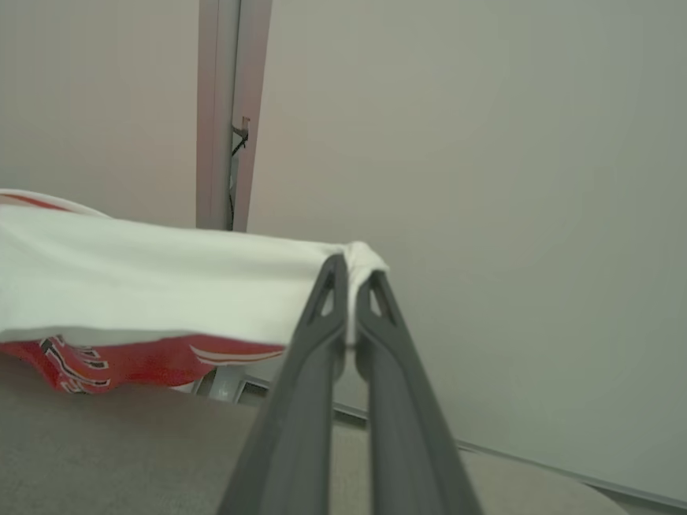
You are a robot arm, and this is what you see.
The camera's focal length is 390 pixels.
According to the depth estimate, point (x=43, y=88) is 40.4 centimetres from the camera.
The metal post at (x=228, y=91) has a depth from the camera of 38.9 centimetres.
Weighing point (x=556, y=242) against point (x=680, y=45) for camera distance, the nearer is point (x=680, y=45).
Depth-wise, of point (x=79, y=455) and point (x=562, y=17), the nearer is point (x=79, y=455).
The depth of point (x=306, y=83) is 37.1 centimetres.
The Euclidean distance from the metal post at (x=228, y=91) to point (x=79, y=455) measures 33.1 centimetres.
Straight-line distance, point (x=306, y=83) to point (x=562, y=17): 23.4 centimetres.
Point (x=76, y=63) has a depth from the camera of 38.5 centimetres.
